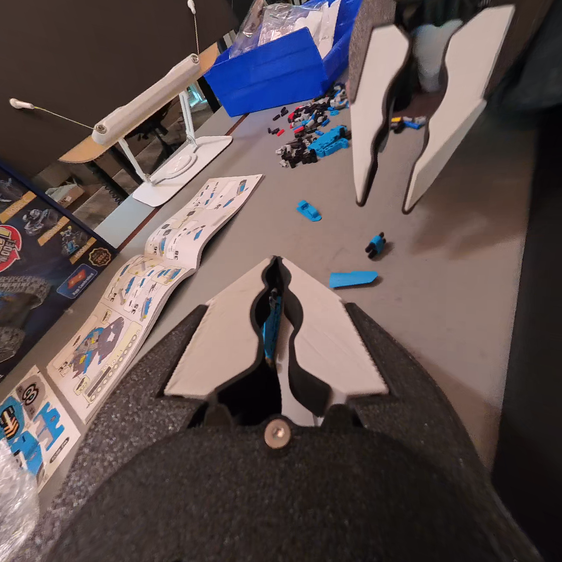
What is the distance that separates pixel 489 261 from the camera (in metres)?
0.171

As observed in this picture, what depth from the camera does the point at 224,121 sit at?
59.4cm

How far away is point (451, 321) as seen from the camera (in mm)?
159

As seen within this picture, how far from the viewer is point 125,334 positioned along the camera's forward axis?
27.0cm

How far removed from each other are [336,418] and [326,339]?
1.04 inches

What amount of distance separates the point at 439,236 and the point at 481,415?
0.132 meters

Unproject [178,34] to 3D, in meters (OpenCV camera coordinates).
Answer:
(-0.163, -0.392, 0.375)

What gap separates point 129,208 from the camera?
1.648ft

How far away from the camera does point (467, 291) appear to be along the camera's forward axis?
166mm

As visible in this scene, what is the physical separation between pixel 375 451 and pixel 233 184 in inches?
15.72

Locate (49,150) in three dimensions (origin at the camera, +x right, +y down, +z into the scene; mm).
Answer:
(-315, -178, 321)

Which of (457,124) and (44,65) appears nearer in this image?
(457,124)

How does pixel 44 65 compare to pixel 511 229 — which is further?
pixel 44 65

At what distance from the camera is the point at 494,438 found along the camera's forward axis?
0.122 metres

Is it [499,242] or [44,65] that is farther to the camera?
[44,65]

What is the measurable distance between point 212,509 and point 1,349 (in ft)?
1.464

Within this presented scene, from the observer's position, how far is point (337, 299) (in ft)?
0.322
